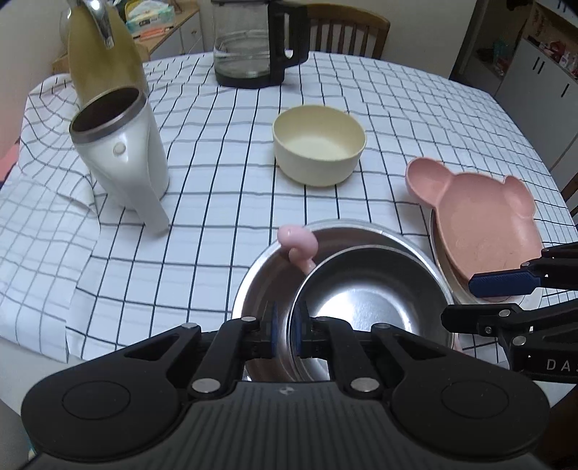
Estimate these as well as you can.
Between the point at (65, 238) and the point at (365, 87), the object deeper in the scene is the point at (365, 87).
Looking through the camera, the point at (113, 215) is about 11.5 inches away.
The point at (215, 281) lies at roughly 10.2 inches from the camera.
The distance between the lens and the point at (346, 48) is 39.8 inches.
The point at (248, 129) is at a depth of 14.7 inches.
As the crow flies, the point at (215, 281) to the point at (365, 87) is 18.0 inches.
